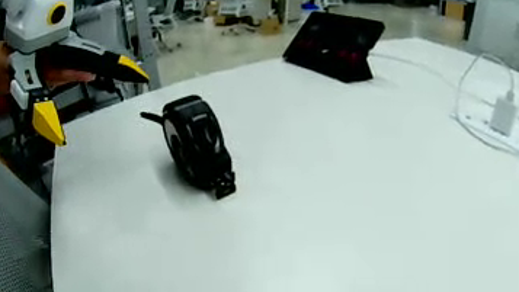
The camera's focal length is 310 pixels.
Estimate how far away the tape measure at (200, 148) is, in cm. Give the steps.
Real size ≈ 11.2 cm
Opposite edges: (170, 103), (231, 194)
Apparent size = sqrt((231 - 170)^2 + (194 - 103)^2) = 110 px
Depth = focal length * real size / apparent size = 310 * 11.2 / 110 = 31.6 cm
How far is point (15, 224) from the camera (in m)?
0.25
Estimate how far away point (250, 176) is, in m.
0.33
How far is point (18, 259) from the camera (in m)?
0.23
